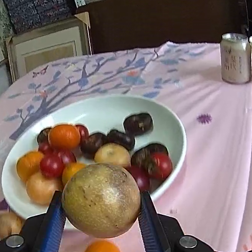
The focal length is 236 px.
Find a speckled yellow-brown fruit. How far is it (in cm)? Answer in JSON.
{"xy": [101, 200], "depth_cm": 10.4}
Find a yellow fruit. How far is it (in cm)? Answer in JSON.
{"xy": [7, 224], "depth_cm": 24.2}
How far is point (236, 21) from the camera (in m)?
0.927
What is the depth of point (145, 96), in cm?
45.3
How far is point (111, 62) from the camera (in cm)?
63.5
